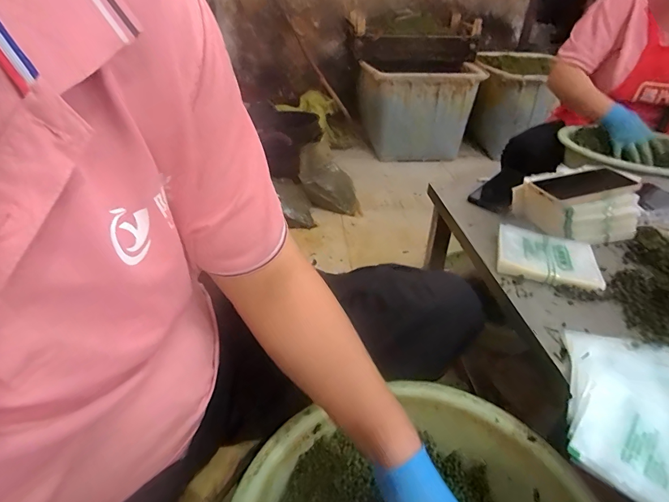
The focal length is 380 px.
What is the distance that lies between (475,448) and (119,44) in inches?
21.31

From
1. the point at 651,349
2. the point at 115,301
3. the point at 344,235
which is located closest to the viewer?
the point at 115,301

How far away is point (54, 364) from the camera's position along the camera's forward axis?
8.04 inches

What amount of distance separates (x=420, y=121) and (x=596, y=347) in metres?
1.920

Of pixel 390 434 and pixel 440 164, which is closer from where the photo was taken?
pixel 390 434

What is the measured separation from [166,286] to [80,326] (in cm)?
6.2

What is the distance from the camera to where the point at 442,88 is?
2036 millimetres

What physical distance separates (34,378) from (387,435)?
257 mm

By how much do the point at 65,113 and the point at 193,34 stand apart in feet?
0.318

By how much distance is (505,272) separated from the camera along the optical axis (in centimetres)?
56.9

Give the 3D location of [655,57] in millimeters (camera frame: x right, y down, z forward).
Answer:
(1005, -606, 1192)

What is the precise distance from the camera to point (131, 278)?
0.749 ft

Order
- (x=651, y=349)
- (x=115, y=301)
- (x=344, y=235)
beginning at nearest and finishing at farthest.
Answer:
(x=115, y=301) < (x=651, y=349) < (x=344, y=235)

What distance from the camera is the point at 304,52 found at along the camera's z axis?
2.244 m

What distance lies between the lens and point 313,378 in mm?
353

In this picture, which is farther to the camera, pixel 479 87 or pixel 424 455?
pixel 479 87

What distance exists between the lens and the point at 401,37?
224.8cm

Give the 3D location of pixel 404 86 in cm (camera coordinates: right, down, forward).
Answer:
(37.0, -86.4, 199.8)

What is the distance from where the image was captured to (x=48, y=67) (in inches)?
6.45

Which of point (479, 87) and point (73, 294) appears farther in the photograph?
point (479, 87)

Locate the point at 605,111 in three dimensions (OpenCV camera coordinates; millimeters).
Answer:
(806, -414, 1132)

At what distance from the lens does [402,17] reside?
2380 mm

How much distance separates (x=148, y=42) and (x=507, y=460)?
0.548 meters
